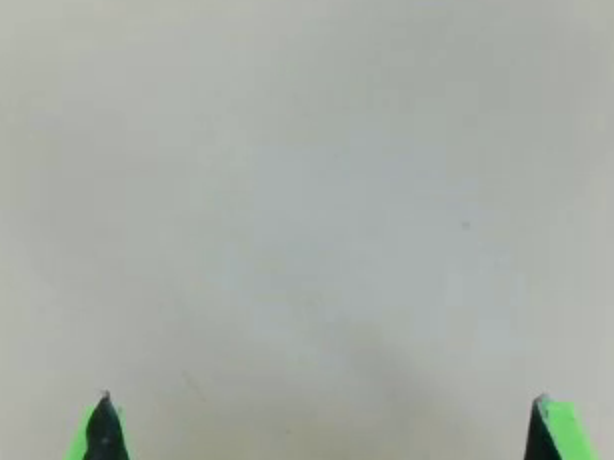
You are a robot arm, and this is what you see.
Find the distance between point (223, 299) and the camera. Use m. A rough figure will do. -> roughly 0.25 m
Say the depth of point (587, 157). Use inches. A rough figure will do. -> roughly 11 in
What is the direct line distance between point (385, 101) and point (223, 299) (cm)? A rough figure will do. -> roughly 10 cm
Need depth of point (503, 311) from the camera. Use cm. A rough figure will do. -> roughly 27 cm
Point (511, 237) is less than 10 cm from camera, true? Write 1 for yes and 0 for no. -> 0
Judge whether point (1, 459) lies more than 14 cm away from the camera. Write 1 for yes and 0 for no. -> 1
